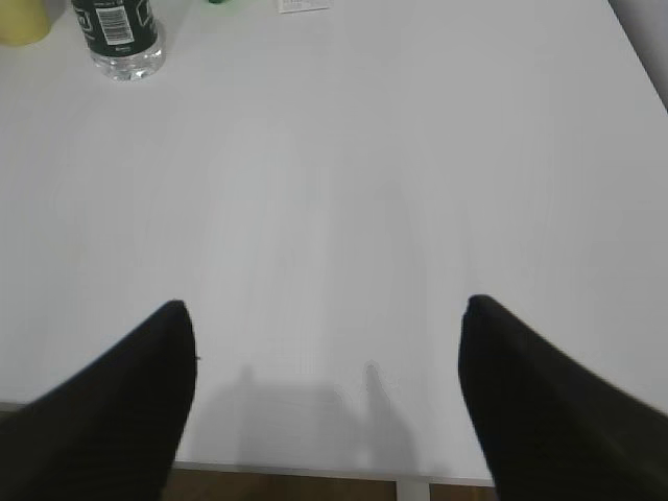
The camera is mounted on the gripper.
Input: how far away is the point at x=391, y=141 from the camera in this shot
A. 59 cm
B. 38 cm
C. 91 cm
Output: B
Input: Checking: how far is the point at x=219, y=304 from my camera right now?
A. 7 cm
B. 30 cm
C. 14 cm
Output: B
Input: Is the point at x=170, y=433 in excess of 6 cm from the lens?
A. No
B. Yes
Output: B
